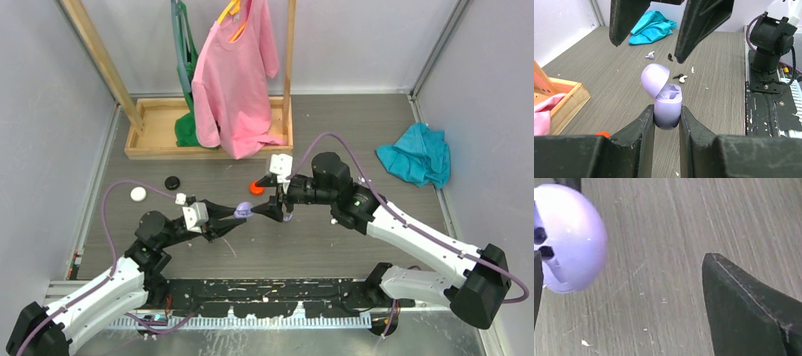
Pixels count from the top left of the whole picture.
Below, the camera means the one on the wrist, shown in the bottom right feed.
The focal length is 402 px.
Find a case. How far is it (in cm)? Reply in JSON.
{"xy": [562, 237], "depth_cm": 16.9}
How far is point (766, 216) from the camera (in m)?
0.440
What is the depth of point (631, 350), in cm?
36.6
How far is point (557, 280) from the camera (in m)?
0.173
